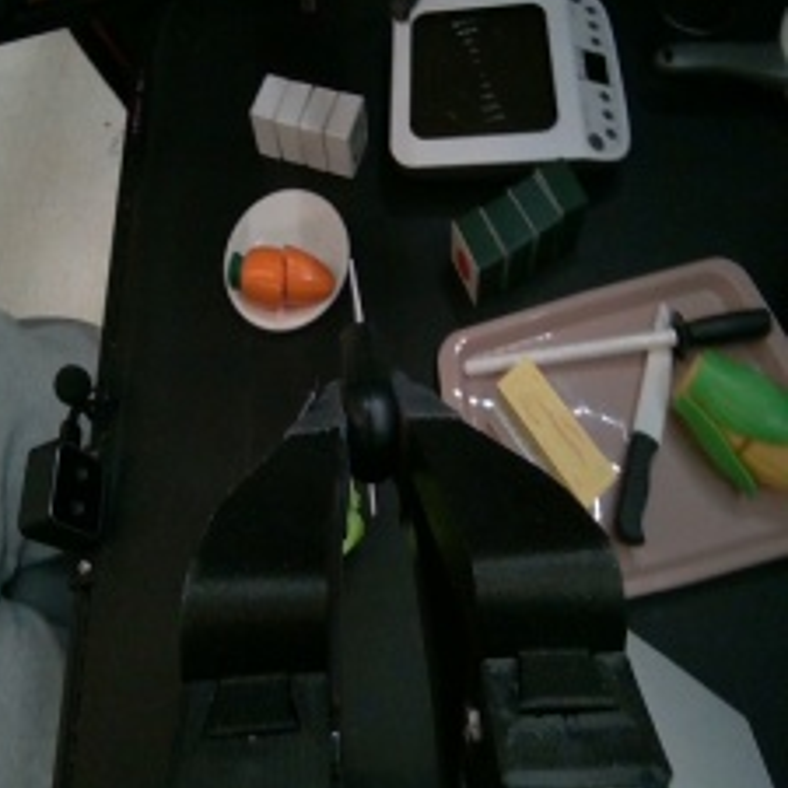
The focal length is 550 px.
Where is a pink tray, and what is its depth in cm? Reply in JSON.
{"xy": [695, 527], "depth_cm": 31.5}
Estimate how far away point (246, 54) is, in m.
0.515
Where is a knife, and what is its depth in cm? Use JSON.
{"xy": [653, 408], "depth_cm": 33.7}
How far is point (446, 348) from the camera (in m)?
0.372
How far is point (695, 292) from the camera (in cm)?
36.5
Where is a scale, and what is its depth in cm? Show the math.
Position in the image: (523, 75)
Endpoints: (393, 80), (617, 69)
Span in the image = √((617 - 393)² + (80 - 69)²) = 224 px
Real span ≈ 17.3 cm
Depth = focal length · real span / span in the image = 550 · 17.3 / 224 = 42.5 cm
